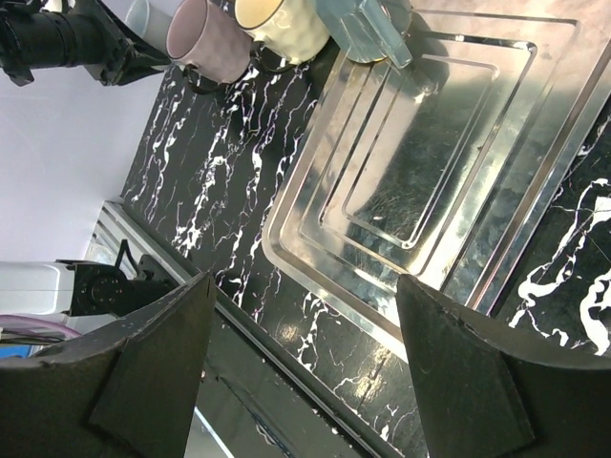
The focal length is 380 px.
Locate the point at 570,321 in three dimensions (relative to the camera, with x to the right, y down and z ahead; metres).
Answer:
(0.188, 0.063, 0.266)

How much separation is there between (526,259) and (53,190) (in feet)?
2.438

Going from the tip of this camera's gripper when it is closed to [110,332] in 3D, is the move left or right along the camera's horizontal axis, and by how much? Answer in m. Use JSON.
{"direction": "left", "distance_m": 0.045}

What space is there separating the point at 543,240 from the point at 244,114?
0.394m

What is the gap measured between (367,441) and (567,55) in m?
0.368

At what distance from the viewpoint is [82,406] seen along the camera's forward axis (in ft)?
0.205

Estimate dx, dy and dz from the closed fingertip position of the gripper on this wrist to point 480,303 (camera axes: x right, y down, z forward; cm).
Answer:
(14.1, 3.8, 15.2)

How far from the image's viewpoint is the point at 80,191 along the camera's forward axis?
27.59 inches

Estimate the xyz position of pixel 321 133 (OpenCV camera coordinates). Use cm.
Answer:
(1.4, -11.4, 42.6)

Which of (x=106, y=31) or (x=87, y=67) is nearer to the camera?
(x=106, y=31)

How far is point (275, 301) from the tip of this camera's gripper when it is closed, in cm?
29.6

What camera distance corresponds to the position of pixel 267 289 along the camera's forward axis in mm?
446

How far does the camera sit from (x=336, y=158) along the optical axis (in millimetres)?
410

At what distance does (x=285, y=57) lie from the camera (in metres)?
0.455

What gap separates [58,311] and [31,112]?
37.1cm

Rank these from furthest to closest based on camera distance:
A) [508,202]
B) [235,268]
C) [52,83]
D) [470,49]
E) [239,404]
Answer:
[52,83]
[235,268]
[239,404]
[470,49]
[508,202]

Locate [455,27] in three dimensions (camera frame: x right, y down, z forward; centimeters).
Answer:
(13.8, -19.4, 34.9)

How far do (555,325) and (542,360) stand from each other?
25.5cm

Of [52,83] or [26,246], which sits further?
[26,246]

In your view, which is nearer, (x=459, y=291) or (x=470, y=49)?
(x=459, y=291)

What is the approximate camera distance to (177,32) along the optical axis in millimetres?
511

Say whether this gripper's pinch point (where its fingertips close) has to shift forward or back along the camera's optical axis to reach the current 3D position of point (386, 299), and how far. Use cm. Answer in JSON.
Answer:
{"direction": "forward", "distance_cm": 20.3}

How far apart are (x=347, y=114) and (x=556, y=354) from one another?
0.374 m

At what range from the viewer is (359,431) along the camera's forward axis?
1.151 feet

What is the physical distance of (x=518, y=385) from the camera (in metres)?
0.063

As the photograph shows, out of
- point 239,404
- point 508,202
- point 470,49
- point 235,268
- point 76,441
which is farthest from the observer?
point 235,268

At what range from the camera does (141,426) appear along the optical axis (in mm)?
84
